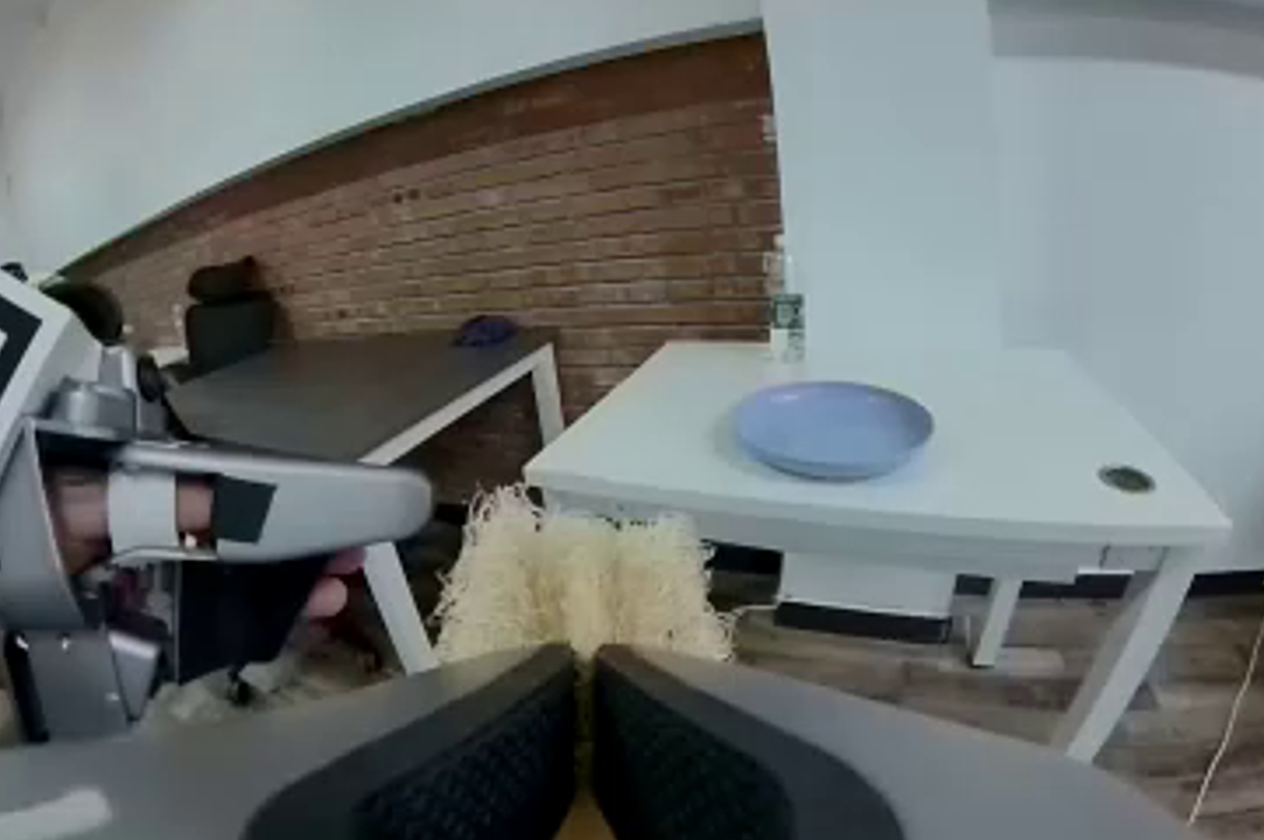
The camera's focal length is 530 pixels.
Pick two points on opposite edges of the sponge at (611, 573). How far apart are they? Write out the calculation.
Actual size ≈ 6.3 cm
Edges: (448, 578), (710, 571)
Size in pixels = √((710 − 448)² + (578 − 571)²) = 262 px
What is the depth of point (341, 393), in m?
1.194
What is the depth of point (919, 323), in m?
0.928
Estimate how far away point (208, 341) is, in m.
1.923
